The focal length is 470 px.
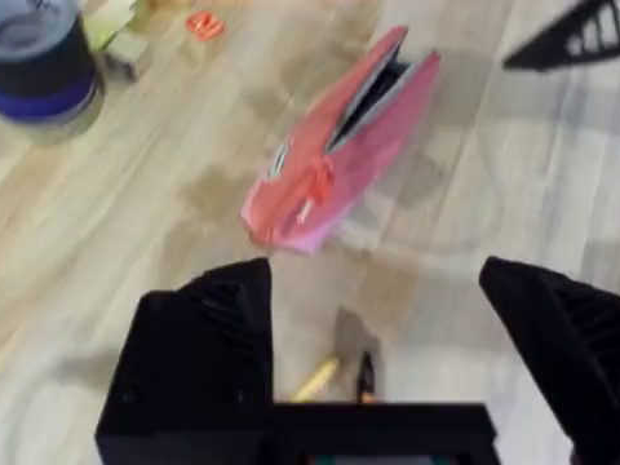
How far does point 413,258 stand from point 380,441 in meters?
0.364

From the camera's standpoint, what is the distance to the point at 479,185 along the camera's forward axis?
48.9 centimetres

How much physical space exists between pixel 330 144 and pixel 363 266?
0.131 metres

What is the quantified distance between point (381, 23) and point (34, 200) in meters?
0.407

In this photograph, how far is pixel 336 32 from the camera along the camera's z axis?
1.705 feet

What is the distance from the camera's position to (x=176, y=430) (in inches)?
3.64

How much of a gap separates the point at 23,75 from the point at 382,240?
32.6 cm

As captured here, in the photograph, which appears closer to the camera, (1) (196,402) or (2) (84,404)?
(1) (196,402)

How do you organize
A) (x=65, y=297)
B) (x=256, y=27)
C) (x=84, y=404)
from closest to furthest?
(x=84, y=404), (x=65, y=297), (x=256, y=27)

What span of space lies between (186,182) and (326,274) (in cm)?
15.1

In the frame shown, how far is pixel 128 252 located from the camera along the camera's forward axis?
0.387 m

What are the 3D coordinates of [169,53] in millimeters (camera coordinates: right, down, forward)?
(-141, -180, 464)

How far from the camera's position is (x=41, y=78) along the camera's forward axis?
34.5 cm

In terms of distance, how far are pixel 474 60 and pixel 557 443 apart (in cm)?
39.6

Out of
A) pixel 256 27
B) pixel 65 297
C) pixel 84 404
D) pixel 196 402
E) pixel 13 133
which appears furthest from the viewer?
pixel 256 27

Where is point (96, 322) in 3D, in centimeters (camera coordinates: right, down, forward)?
(-17.1, 7.2, 36.2)

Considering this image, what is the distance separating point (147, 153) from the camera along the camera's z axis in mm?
422

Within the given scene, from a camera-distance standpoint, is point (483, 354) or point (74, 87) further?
point (483, 354)

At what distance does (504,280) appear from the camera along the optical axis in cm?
17.6

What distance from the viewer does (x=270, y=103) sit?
469 millimetres

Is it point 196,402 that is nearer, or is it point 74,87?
point 196,402

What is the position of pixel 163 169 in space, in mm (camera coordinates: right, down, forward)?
(-134, -57, 420)

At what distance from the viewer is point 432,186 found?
47.6cm
